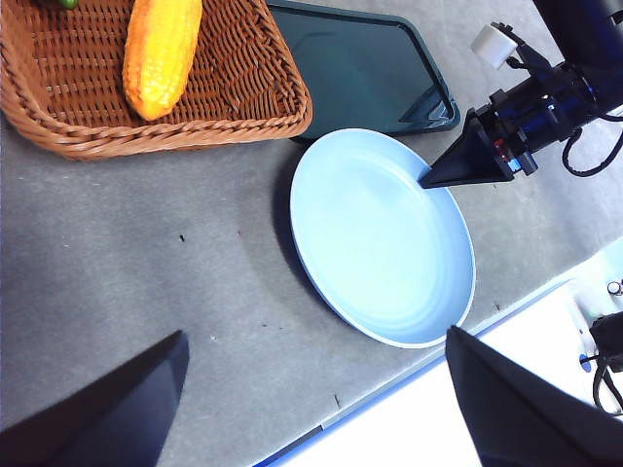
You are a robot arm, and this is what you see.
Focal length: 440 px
The straight-line distance between the gripper tips and the long orange-yellow corn at (162,49) is 24.9cm.
I need to move sideways to line up with the plate at (380,243), and the move is 5.5cm right.
The gripper-frame move from the fingertips to the brown wicker basket at (244,97) is 6.1cm left, 4.9cm up and 26.9cm forward.
